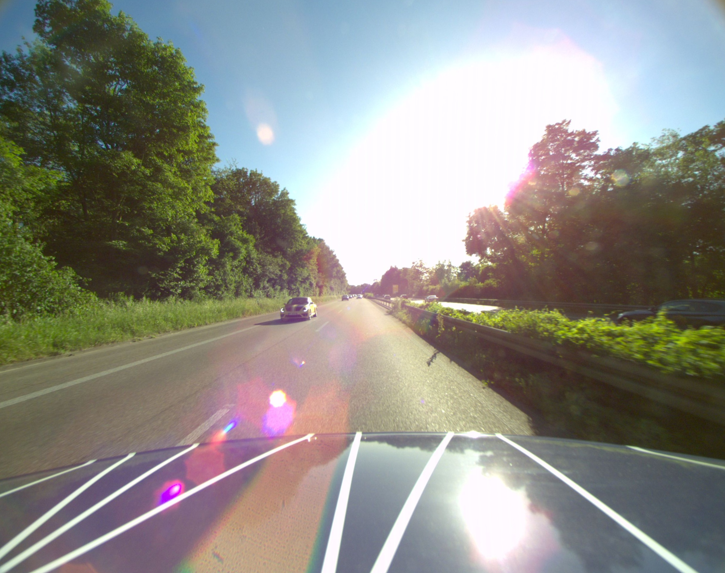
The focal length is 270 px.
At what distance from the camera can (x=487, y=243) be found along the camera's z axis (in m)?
30.5

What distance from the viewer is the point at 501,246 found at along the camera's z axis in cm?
3322

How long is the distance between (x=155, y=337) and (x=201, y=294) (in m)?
10.1

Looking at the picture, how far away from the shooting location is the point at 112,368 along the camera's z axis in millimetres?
6675

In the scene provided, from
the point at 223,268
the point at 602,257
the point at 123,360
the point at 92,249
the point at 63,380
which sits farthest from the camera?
the point at 223,268

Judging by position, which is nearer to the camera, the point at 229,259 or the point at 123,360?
the point at 123,360

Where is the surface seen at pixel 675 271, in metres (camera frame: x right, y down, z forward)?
(18.31, -0.86, 16.19)

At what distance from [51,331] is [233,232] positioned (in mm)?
21510

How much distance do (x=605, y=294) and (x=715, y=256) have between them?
656cm

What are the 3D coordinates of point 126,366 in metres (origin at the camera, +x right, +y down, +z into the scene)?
(-6.07, 2.07, 6.84)

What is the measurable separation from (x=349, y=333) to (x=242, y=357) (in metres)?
4.95

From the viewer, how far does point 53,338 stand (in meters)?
7.96

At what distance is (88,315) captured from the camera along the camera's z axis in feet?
39.3

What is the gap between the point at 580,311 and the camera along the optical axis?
67.1 ft

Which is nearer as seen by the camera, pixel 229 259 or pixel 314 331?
pixel 314 331

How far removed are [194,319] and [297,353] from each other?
32.0 feet

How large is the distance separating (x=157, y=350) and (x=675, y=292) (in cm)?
2627

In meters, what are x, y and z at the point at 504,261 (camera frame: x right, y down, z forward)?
(18.13, -3.07, 35.14)

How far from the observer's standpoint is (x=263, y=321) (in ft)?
58.2

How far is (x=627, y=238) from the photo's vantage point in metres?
19.1

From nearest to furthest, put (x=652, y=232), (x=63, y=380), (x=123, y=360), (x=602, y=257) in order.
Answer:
(x=63, y=380) → (x=123, y=360) → (x=652, y=232) → (x=602, y=257)

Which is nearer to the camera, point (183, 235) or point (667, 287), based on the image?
point (667, 287)

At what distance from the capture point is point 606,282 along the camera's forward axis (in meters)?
20.5
